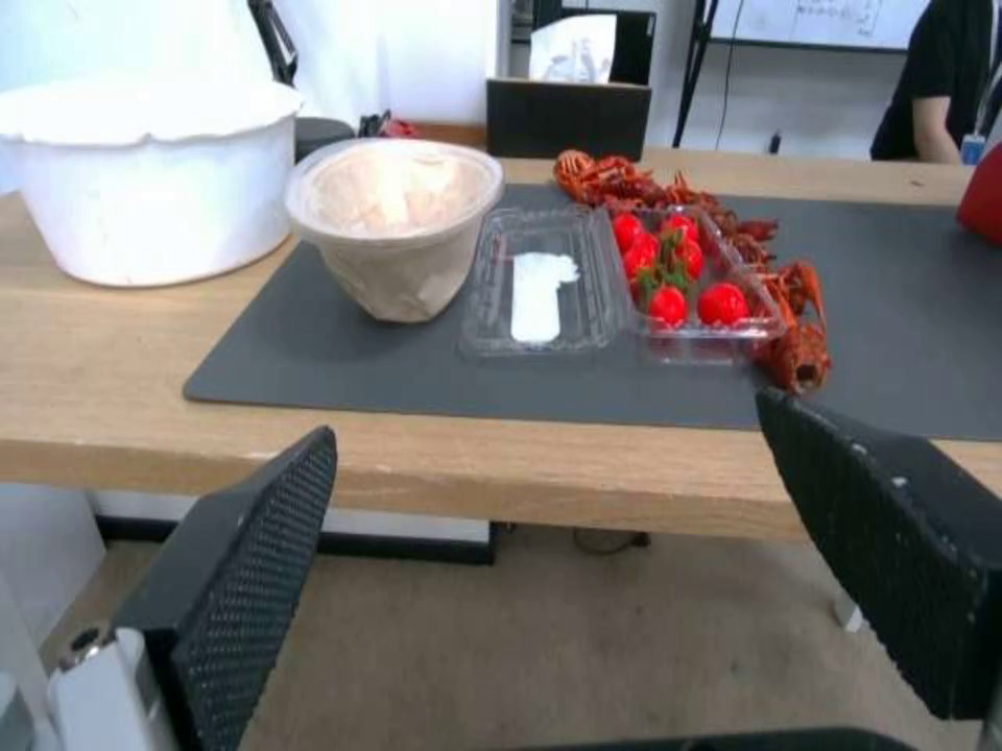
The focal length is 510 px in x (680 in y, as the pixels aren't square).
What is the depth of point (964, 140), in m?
1.594
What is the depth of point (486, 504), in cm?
25.7
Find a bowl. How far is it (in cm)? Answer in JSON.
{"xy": [391, 210], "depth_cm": 43.2}
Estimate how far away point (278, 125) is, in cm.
39.9
